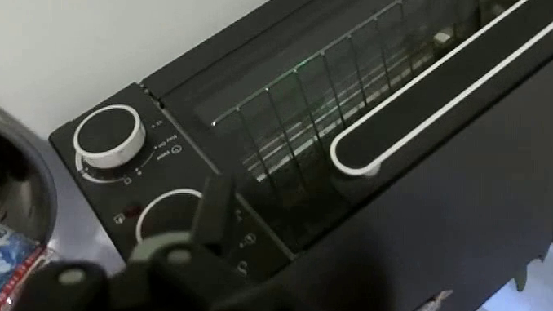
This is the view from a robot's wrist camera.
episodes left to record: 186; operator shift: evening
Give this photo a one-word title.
Oven

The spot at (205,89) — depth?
Around 40.5 cm

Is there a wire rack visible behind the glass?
Yes, a wire rack can be seen through the glass.

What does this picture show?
A black toaster oven with white-ringed knobs and a white-edged handle is seen at an angle, with a dark gripper in front of it and part of a round metallic bowl at the left.

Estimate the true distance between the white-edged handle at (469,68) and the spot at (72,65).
Around 26.0 cm

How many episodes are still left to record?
186 episodes

